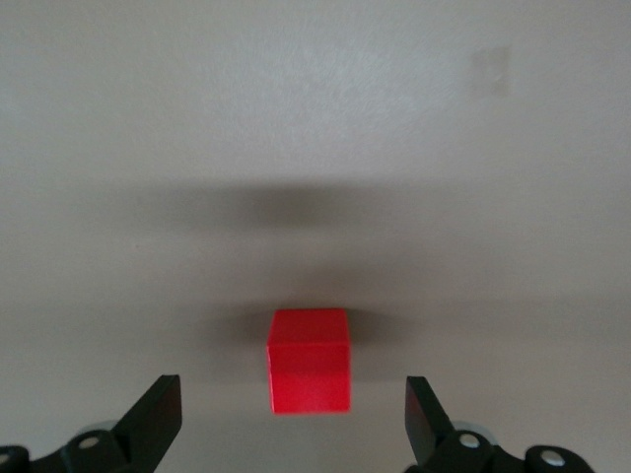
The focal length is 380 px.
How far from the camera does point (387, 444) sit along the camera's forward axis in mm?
303

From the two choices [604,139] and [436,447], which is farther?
[604,139]

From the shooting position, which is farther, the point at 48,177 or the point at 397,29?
the point at 48,177

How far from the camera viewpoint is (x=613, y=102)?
0.237 meters

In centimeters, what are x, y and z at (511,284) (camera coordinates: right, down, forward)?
(13.6, 3.1, 26.8)

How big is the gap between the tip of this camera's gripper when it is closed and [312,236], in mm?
114

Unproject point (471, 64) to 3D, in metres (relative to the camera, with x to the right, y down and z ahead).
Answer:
(0.093, -0.107, 0.231)

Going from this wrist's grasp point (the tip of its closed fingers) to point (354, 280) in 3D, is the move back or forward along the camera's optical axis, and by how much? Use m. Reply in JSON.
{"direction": "forward", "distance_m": 0.103}

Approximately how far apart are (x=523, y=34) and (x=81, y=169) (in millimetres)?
287

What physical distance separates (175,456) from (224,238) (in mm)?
188

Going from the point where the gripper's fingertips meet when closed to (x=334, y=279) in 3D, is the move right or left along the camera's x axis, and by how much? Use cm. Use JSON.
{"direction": "right", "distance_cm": 2.2}

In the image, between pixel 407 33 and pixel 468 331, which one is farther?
pixel 468 331

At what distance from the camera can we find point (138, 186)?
0.248 metres

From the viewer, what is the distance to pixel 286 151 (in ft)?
0.798

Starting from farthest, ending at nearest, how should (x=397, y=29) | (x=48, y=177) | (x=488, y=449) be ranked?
(x=48, y=177)
(x=397, y=29)
(x=488, y=449)

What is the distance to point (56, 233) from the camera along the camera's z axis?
10.07 inches

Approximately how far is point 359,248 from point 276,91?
0.114m

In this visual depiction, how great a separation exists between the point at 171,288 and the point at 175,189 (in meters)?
0.070

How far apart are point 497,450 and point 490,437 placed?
0.238 m

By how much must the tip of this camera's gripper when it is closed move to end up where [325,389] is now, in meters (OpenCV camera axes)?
(0.015, 0.028, 0.067)

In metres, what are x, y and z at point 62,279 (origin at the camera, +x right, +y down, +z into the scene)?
(-0.179, 0.027, 0.264)

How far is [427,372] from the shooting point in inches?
11.28

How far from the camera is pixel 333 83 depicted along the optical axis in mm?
233

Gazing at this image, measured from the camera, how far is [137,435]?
0.377 feet

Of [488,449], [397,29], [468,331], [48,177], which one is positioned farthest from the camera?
[468,331]

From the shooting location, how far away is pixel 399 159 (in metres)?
0.245

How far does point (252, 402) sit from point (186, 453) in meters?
0.073
